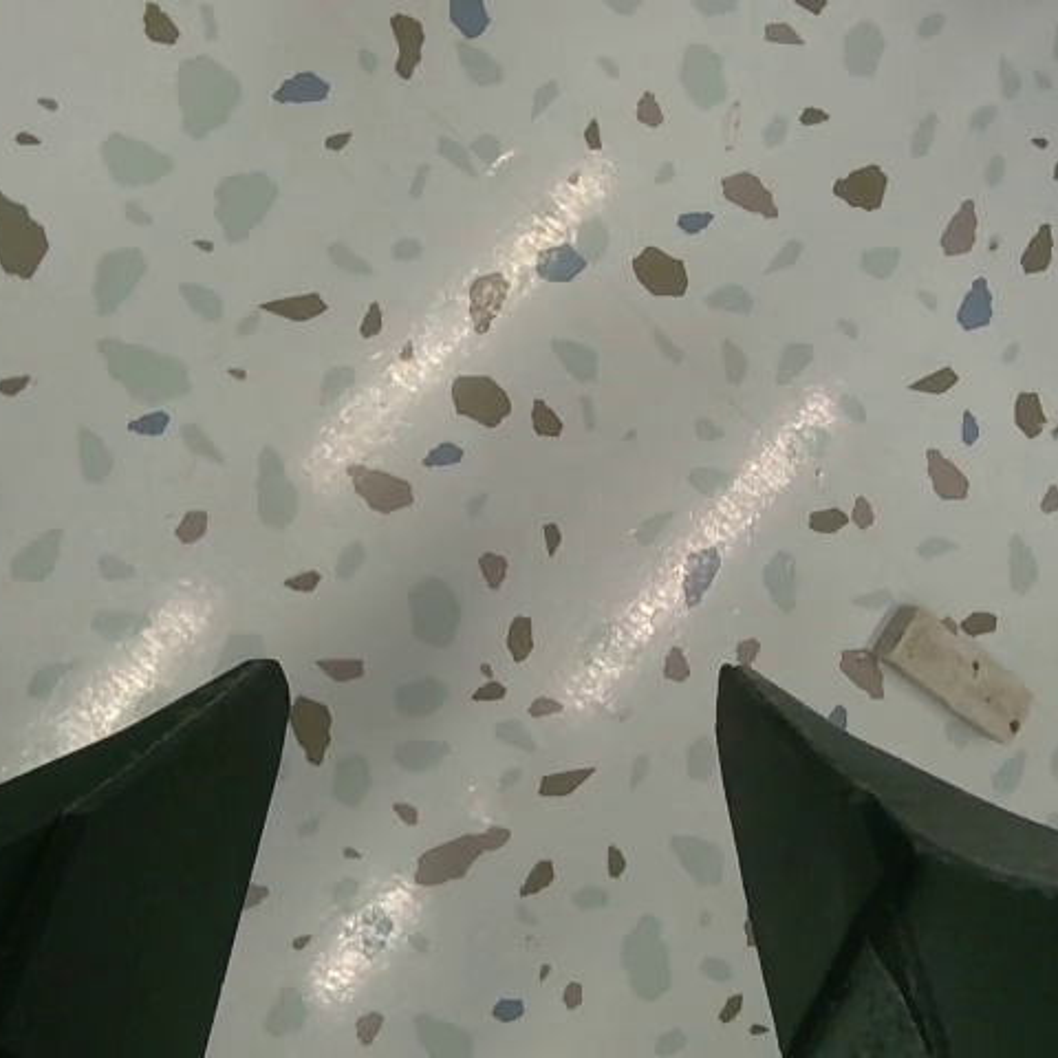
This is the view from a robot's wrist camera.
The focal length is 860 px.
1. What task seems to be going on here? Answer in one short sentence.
An open gripper seems to be moving in to pick up a small block.
2. How far into the scene is the small beige eraser stub seen at column 953, row 668, counting from the camera, in cm?
28.0 centimetres
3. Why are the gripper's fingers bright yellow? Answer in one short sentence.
They aren't yellow; the gripper's fingers are a very dark green, almost black.
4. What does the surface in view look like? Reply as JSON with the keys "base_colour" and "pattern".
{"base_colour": "pale grey", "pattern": "scattered brown, blue and green speckles"}
